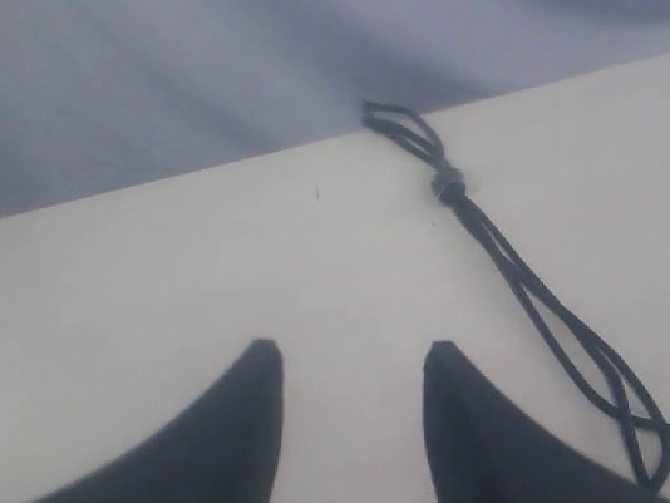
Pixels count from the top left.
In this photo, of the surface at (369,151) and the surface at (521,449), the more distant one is the surface at (369,151).
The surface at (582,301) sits 49 centimeters from the camera.
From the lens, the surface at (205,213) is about 60 centimeters away.
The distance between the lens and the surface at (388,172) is 62 centimeters.
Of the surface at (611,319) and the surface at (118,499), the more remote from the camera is the surface at (611,319).
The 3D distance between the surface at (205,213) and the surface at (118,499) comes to 55 centimeters.
